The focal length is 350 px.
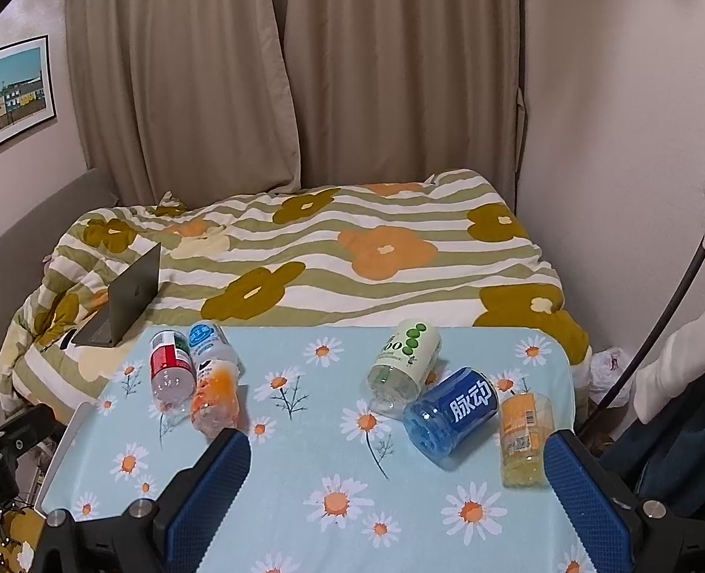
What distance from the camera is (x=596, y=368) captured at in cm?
68.8

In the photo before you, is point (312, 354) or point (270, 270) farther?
point (270, 270)

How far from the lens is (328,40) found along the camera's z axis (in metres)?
1.249

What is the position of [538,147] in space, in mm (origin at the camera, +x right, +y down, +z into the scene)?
(703, -574, 1162)

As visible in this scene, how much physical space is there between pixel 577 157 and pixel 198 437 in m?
1.160

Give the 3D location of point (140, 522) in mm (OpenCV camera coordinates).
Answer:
(-52, 52, 57)

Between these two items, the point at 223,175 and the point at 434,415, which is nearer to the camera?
the point at 434,415

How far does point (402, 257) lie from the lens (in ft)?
3.281

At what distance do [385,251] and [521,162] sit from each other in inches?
34.20

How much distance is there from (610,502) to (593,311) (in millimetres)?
992

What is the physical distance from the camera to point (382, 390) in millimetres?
374

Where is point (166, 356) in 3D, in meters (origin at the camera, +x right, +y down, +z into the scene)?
(-0.256, 0.086, 0.423)

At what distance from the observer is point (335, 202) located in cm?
127.4

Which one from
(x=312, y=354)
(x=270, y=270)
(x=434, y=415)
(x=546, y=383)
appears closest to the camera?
(x=434, y=415)

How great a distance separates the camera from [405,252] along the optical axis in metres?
1.020

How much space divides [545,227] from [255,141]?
1272 millimetres

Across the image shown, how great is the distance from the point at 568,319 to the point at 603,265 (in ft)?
1.173

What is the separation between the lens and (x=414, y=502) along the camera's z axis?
29.1 centimetres

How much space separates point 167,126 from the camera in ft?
4.808

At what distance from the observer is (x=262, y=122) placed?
55.80 inches

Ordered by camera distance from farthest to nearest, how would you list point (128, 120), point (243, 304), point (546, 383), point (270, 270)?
point (128, 120) > point (270, 270) > point (243, 304) > point (546, 383)

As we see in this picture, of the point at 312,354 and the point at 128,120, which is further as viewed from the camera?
the point at 128,120

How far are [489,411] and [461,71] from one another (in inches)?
60.31
